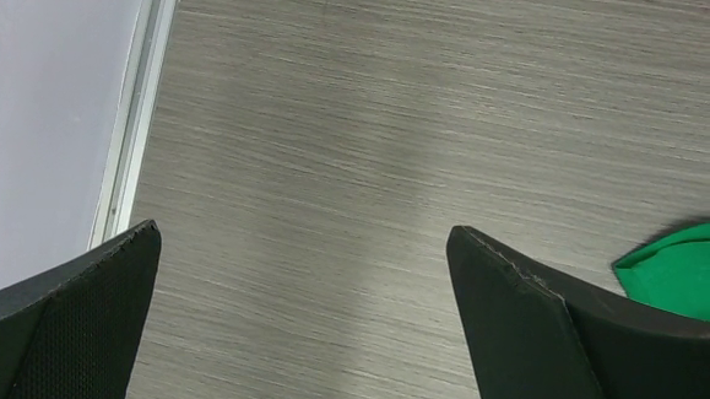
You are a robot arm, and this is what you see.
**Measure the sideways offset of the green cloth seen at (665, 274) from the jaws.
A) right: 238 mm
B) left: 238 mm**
A) right: 238 mm

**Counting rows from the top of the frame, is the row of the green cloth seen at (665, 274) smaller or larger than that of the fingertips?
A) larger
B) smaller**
A) larger

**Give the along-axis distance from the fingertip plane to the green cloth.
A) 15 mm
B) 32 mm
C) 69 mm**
C) 69 mm

